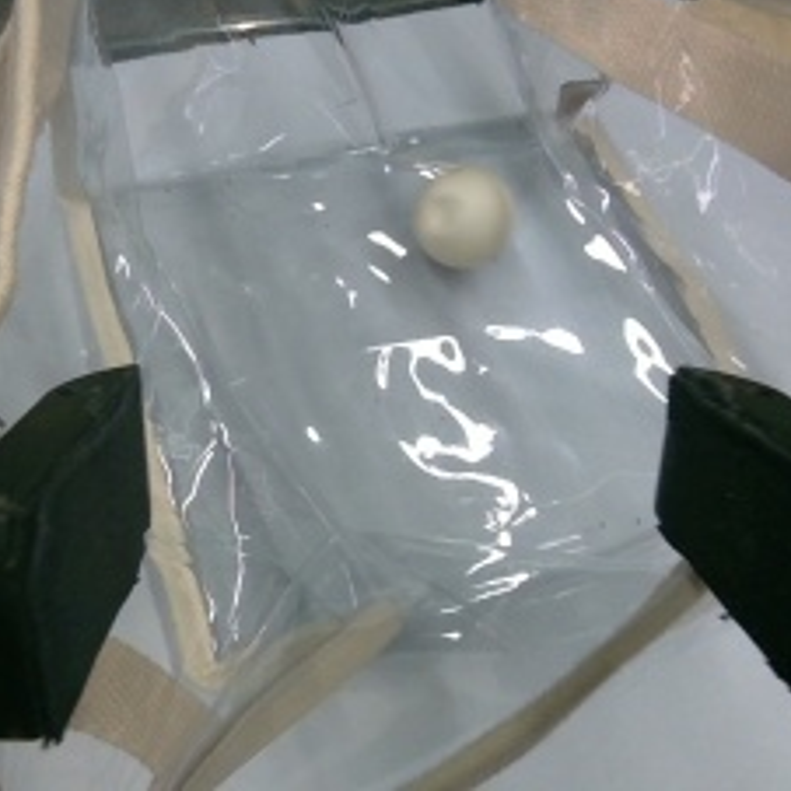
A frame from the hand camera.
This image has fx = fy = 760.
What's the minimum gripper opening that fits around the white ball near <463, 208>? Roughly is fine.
~4 centimetres.
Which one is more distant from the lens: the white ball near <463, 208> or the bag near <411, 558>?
The white ball.
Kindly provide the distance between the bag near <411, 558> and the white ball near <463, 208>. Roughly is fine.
~15 centimetres.
